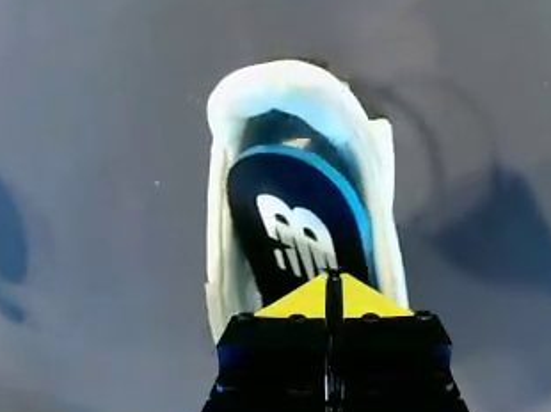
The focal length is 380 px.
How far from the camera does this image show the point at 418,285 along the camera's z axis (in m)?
0.217

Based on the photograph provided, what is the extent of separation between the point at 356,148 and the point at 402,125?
0.112 meters

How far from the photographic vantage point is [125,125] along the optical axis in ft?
0.837

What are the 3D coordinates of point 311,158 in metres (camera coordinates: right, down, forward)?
(0.012, -0.015, 0.121)

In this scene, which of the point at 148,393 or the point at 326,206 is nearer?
the point at 326,206

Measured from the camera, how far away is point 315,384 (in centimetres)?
7.2

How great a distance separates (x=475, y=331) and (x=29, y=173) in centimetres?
36.3

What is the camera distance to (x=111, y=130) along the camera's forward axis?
0.846ft

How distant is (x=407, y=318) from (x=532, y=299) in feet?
0.590

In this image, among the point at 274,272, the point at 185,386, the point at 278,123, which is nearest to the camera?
the point at 278,123

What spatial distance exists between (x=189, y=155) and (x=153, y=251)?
71 mm

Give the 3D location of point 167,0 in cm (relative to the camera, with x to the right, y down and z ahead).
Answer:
(-8.7, -14.9, 24.6)

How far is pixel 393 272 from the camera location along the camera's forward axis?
12.7 cm

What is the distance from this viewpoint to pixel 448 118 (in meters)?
0.209

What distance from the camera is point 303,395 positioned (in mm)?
70

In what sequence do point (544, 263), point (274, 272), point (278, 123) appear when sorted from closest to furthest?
point (278, 123), point (274, 272), point (544, 263)

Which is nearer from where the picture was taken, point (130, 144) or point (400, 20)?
point (400, 20)

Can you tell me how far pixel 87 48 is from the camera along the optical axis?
10.36 inches

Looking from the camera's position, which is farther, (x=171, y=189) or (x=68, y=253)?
(x=68, y=253)

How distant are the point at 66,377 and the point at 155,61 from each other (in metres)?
0.285

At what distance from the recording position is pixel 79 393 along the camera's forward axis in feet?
0.913

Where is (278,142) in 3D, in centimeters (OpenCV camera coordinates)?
(0.1, -2.2, 12.8)

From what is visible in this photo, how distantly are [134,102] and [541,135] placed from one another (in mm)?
283
